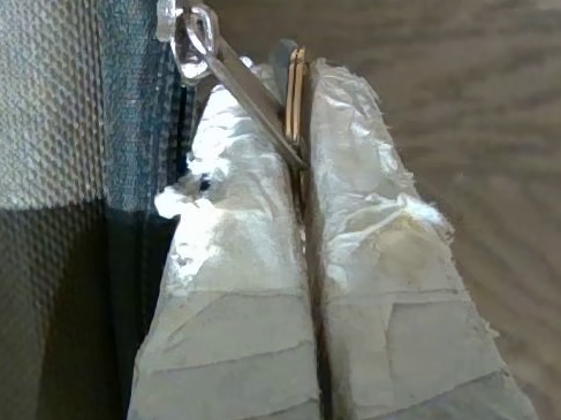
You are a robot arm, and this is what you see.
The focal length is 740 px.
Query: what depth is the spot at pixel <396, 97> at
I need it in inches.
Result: 11.1 inches
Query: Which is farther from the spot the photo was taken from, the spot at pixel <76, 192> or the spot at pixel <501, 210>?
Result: the spot at pixel <501, 210>
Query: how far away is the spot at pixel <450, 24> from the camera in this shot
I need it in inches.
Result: 10.6 inches
